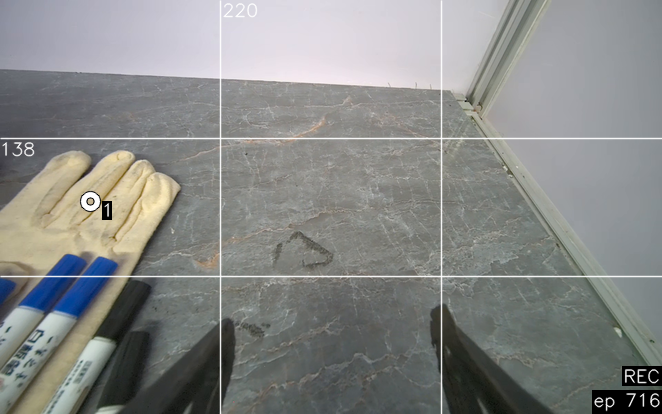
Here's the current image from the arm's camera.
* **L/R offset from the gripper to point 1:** 20.9 centimeters to the left
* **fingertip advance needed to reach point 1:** 11.8 centimeters
